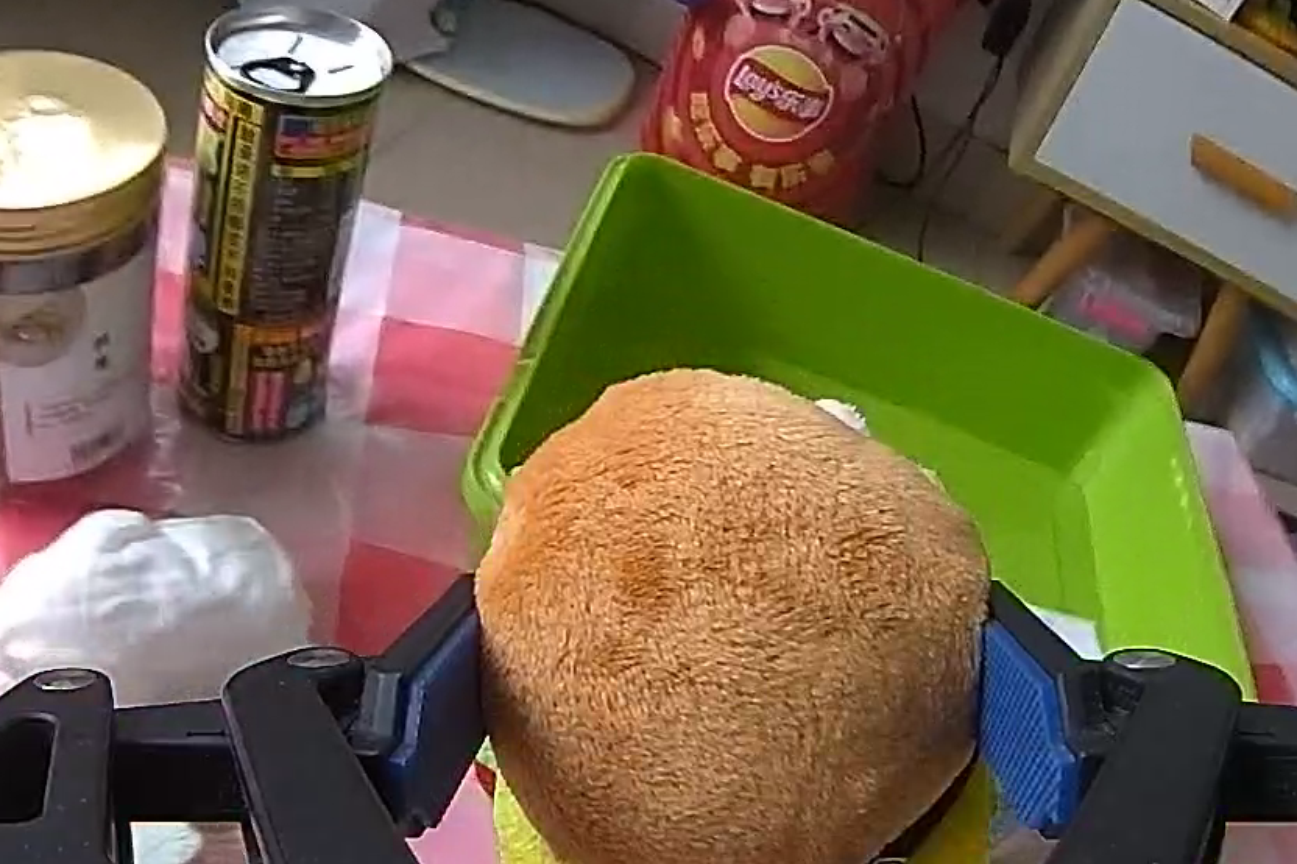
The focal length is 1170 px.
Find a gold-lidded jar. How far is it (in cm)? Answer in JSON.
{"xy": [19, 283], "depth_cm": 24.9}
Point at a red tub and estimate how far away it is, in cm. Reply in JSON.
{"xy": [806, 49], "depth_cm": 106.0}
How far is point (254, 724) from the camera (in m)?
0.087
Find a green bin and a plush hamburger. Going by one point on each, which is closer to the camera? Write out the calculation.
Green bin: pixel (572, 298), depth ~ 36.9 cm
Plush hamburger: pixel (728, 626), depth ~ 11.4 cm
Compare the depths: 11.4 < 36.9
Closer to the camera: plush hamburger
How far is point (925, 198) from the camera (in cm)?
129.7
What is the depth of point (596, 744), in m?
0.113
